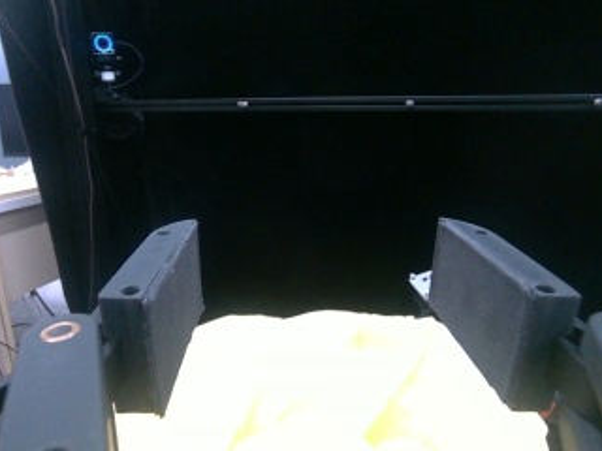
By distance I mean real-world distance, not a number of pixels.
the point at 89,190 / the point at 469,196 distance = 1.19 m
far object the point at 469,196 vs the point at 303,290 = The point at 303,290
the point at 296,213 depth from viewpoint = 1.33 m
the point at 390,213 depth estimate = 1.24 m
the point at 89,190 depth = 1.34 m
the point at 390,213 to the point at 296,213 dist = 0.30 m
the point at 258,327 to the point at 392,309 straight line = 1.14 m
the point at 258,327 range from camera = 0.24 m
